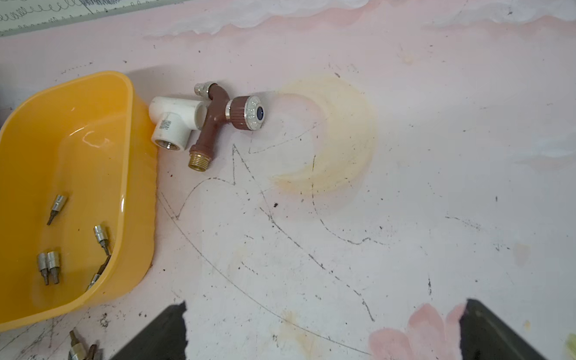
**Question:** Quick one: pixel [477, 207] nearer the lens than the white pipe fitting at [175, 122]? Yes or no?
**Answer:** Yes

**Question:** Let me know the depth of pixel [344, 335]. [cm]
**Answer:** 26.8 cm from the camera.

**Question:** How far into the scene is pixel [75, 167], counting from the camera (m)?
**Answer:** I'd say 0.407 m.

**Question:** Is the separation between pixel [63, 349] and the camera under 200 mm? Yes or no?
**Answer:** No

